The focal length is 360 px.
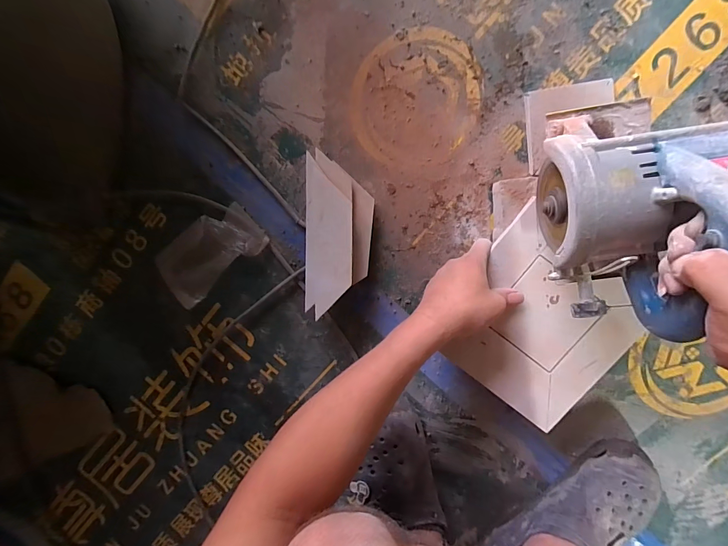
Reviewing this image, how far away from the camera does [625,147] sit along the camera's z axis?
0.967ft

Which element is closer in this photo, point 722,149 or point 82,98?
point 722,149

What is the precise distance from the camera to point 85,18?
16.77 inches

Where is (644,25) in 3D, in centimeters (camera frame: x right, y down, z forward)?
(32.7, -28.8, 41.5)

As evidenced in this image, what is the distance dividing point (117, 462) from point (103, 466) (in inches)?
0.99

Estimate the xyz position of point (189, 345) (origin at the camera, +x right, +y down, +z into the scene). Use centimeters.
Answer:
(-25.2, 10.4, 51.2)

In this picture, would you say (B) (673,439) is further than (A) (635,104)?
Yes

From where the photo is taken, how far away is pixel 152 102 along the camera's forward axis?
0.470 metres

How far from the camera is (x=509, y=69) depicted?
0.435 m

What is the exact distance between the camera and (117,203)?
0.480 m

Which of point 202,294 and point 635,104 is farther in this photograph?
point 202,294

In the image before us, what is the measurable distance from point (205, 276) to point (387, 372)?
28.3 centimetres

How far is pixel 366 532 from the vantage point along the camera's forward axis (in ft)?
0.597

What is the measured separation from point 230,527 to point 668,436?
0.552 metres

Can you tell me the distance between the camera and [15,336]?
20.74 inches

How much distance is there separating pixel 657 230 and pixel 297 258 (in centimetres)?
38.7

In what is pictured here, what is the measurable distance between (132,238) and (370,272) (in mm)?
337

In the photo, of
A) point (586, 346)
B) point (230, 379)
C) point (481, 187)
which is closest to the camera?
point (586, 346)

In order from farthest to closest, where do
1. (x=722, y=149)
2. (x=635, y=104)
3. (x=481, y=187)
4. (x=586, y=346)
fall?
(x=481, y=187) → (x=586, y=346) → (x=635, y=104) → (x=722, y=149)

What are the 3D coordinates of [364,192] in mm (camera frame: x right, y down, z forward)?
(0, -103, 455)

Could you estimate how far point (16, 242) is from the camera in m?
0.512

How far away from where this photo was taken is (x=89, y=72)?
16.86 inches

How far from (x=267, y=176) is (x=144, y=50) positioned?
0.744 feet
